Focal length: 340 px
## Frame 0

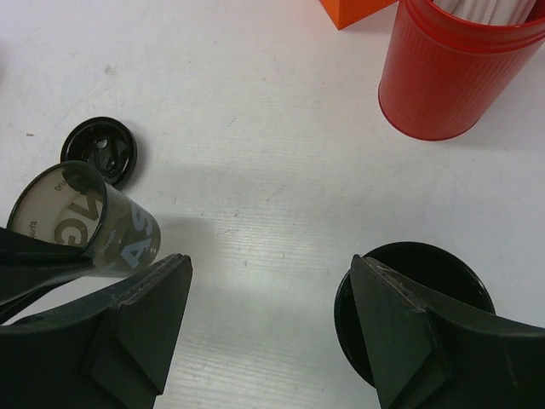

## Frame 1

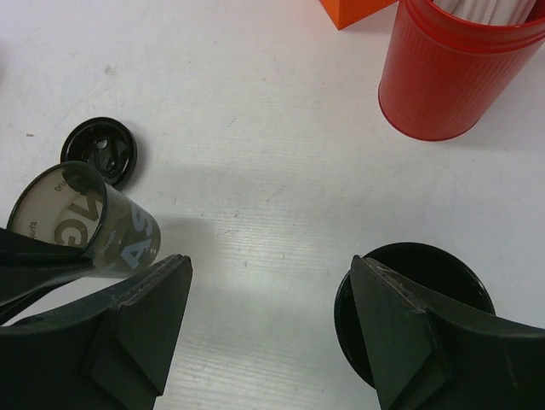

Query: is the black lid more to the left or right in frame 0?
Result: left
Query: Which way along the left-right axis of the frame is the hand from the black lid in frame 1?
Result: right
